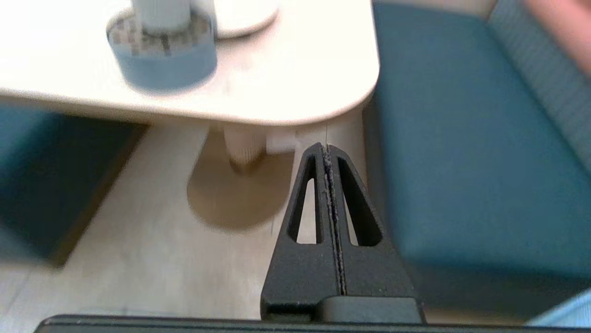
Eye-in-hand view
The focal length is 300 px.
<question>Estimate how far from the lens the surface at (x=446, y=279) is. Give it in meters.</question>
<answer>0.65 meters</answer>
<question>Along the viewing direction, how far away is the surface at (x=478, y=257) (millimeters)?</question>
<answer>580 millimeters</answer>
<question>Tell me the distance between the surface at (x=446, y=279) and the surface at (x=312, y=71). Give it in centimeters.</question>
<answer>55 centimeters</answer>
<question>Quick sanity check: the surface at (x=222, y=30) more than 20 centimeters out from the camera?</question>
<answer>Yes</answer>
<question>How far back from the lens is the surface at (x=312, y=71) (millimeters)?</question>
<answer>392 millimeters</answer>
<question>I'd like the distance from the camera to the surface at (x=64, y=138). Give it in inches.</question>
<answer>31 inches</answer>
